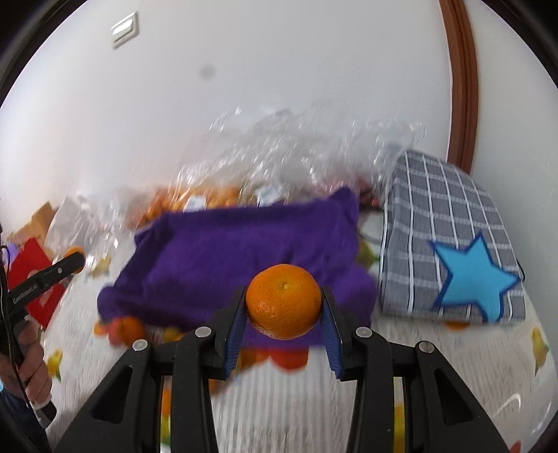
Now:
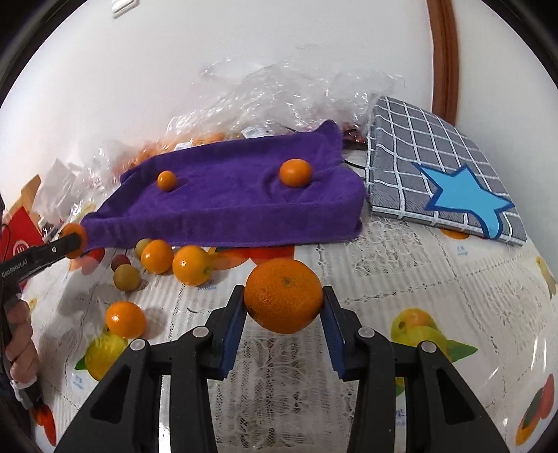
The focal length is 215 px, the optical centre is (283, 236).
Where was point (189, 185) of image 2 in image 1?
[206, 257]
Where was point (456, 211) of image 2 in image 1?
[461, 304]
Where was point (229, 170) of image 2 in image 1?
[244, 242]
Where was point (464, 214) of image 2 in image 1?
[468, 307]
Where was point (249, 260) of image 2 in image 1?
[269, 357]
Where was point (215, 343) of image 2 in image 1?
on the gripper
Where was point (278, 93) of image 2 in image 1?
[293, 147]
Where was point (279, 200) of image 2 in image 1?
hidden
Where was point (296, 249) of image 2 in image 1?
[310, 350]
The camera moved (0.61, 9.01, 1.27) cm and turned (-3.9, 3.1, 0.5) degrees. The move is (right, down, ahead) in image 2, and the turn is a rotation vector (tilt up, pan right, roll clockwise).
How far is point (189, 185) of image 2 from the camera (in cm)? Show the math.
Match in image 1: (206, 257)
Lens distortion: too large to triangulate
Depth by eye ≈ 29.7 cm
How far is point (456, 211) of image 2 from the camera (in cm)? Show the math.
Match in image 1: (461, 304)
Lens distortion: too large to triangulate
Depth by eye ≈ 17.4 cm
